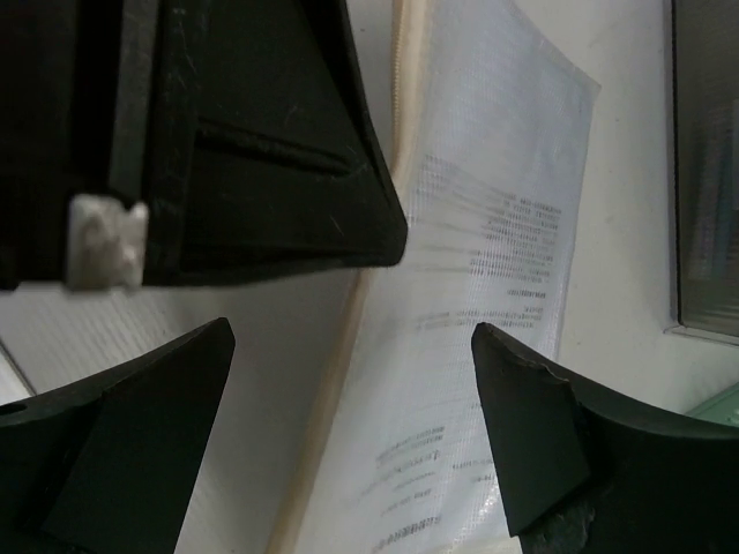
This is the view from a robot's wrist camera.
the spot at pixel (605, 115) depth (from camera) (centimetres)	30.6
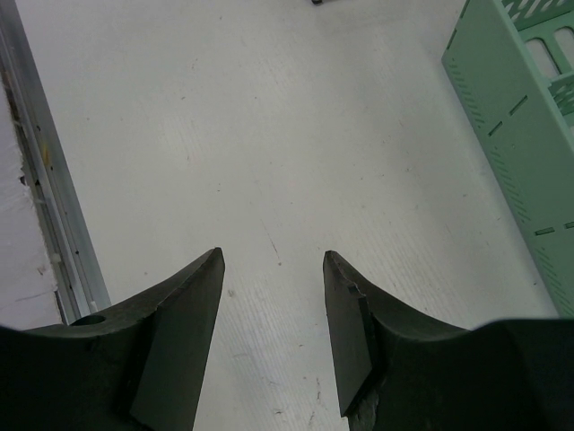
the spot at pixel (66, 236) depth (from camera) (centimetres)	34.0
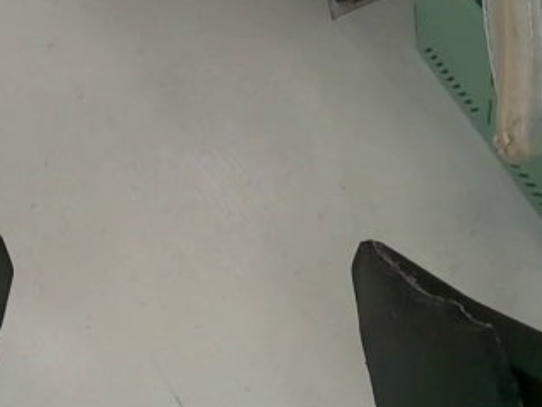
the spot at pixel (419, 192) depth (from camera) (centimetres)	37.9
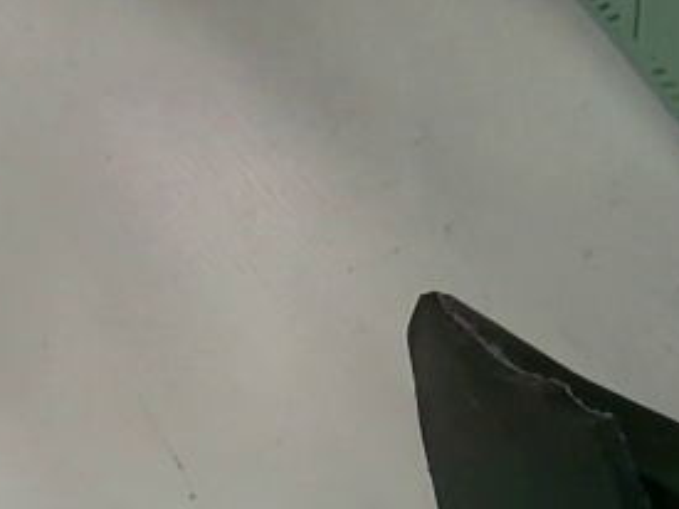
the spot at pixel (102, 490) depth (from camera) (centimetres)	34.2
